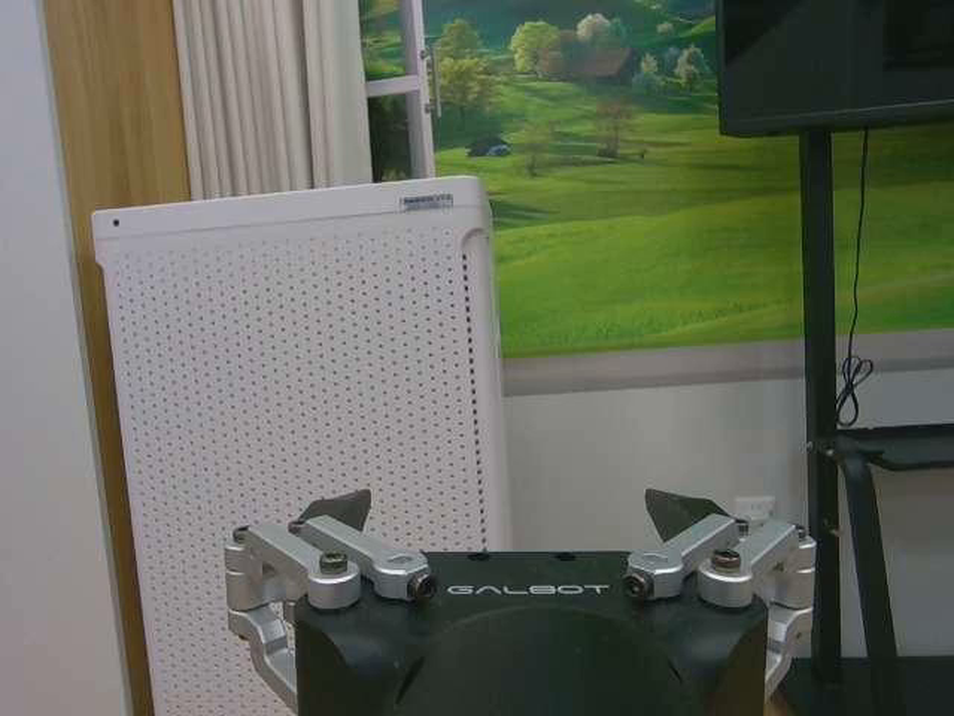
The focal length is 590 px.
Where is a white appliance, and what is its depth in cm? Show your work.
Position in the image: (297, 433)
Endpoints: (126, 468), (501, 432)
Size in pixels = √((501 - 126)² + (468 - 432)²) = 377 px
Real size ≈ 56.2 cm
Distance = focal length × real size / size in pixels = 590 × 56.2 / 377 = 88.0 cm
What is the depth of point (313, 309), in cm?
81.5
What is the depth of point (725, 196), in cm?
123.9
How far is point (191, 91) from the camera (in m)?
1.17
